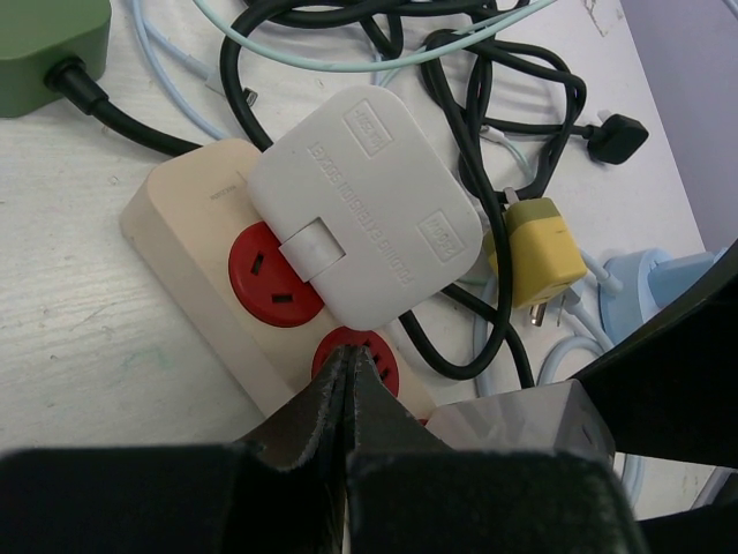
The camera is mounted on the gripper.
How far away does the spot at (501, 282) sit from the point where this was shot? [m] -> 0.229 m
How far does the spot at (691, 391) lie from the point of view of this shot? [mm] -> 121 mm
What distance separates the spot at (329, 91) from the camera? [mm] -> 217 mm
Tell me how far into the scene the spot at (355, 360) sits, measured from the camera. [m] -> 0.129 m
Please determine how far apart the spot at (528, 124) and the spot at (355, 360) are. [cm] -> 23.9 cm
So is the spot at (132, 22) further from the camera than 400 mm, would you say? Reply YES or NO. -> NO
